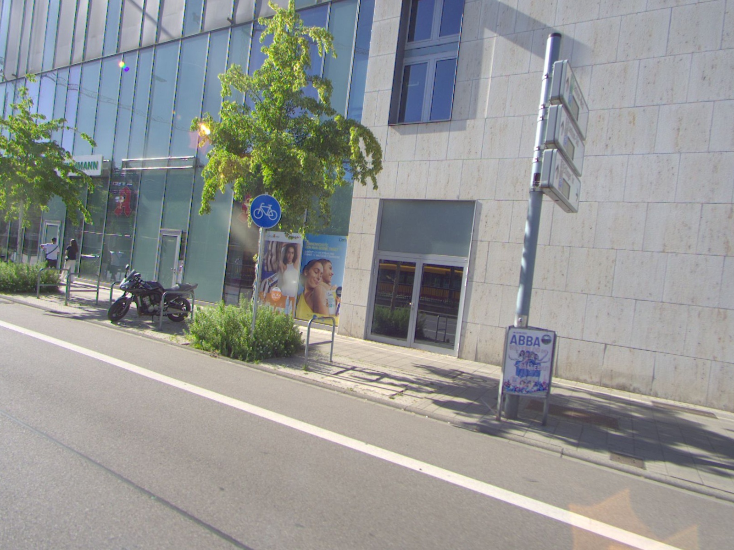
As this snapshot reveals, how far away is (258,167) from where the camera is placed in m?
9.18

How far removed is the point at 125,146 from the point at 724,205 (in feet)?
61.5

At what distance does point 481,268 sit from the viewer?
10431 millimetres

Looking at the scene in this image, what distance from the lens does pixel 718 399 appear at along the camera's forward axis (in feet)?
27.4

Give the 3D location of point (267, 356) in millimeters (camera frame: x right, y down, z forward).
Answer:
(-1874, 1466, 8337)

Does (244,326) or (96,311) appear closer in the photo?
(244,326)

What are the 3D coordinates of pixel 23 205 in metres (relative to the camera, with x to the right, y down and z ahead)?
(-10.99, -2.14, 14.02)

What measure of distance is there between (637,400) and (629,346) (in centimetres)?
113

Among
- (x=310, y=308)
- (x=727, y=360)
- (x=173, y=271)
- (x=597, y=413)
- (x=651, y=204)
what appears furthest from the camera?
(x=173, y=271)

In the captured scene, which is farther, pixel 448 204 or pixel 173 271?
pixel 173 271

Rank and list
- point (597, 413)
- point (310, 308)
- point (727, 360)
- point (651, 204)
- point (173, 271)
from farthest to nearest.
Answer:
point (173, 271) → point (310, 308) → point (651, 204) → point (727, 360) → point (597, 413)

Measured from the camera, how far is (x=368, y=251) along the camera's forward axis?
466 inches

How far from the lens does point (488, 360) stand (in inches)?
402

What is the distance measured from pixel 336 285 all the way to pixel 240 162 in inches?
197

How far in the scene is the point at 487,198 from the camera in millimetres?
10488

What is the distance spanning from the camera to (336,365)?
8.46 m

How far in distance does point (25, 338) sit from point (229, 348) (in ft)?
10.8

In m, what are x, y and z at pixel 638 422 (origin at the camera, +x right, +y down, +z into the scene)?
(4.04, 2.13, 6.90)

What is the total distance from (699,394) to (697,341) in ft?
3.06

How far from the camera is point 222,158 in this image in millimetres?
7896

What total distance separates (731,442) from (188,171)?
51.5 feet

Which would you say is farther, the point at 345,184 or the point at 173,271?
the point at 173,271

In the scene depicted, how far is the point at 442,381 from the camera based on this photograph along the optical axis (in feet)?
26.6
